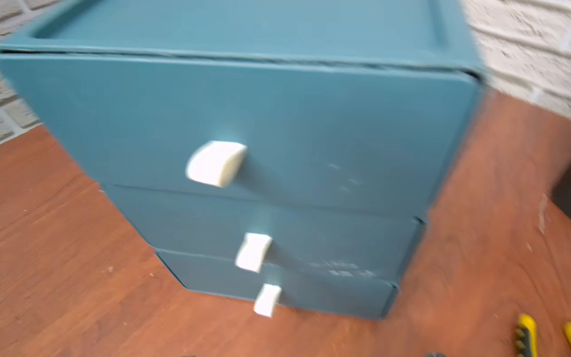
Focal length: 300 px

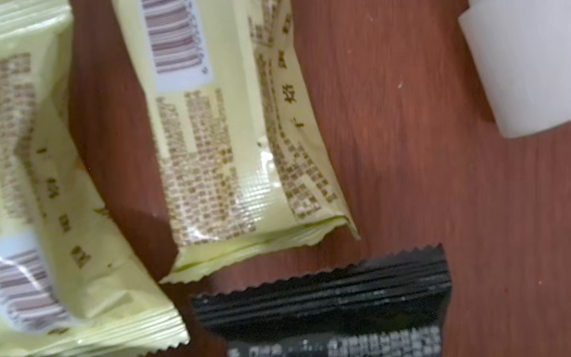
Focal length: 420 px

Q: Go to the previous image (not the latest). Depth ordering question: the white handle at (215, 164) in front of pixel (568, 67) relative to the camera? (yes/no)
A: yes
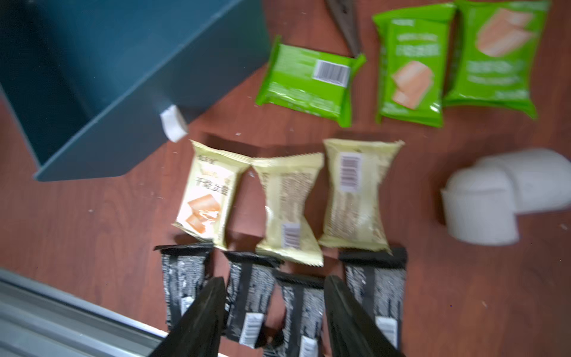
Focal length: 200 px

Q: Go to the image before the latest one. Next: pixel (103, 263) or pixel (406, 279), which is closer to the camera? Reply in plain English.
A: Comparing pixel (103, 263) with pixel (406, 279), the nearer to the camera is pixel (406, 279).
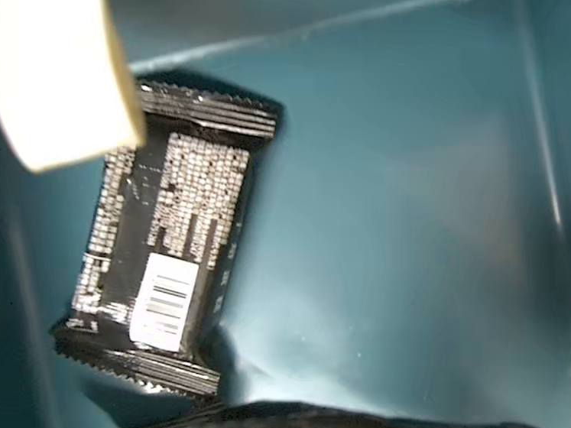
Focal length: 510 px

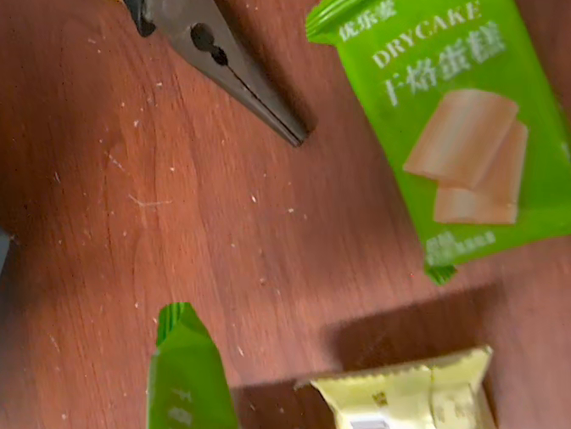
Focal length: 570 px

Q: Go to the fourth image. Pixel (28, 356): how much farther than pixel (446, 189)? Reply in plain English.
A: Pixel (28, 356) is farther from the camera than pixel (446, 189) by 3.1cm.
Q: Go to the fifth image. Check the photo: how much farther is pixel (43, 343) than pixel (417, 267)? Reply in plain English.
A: The range offset of pixel (43, 343) beyond pixel (417, 267) is 7.3cm.
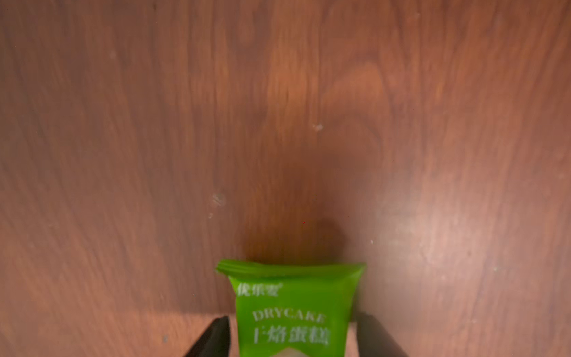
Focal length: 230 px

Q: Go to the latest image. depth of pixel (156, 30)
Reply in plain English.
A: Pixel (156, 30) is at a depth of 8.0cm.
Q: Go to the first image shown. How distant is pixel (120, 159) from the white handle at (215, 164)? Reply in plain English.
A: As the crow flies, the white handle at (215, 164) to pixel (120, 159) is 6.2cm.
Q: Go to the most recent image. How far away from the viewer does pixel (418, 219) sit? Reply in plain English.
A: Looking through the camera, pixel (418, 219) is about 8.3cm away.
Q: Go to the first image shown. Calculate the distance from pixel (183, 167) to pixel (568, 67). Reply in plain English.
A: The estimated distance from pixel (568, 67) to pixel (183, 167) is 51.5cm.
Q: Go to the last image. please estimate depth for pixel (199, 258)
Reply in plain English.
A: The scene depth at pixel (199, 258) is 10.2cm.
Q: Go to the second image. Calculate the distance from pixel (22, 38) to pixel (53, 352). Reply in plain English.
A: The direct distance between pixel (22, 38) and pixel (53, 352) works out to 6.3cm.
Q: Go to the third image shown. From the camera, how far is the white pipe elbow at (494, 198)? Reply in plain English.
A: The distance between the lens and the white pipe elbow at (494, 198) is 12.5cm.
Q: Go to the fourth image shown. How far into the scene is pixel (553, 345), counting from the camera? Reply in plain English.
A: Pixel (553, 345) is at a depth of 15.0cm.
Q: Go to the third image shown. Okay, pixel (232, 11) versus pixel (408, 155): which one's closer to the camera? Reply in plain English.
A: Of pixel (232, 11) and pixel (408, 155), the shallower in depth is pixel (232, 11).
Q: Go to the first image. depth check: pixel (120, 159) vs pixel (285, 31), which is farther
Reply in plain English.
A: For pixel (120, 159) versus pixel (285, 31), the deeper object is pixel (120, 159).
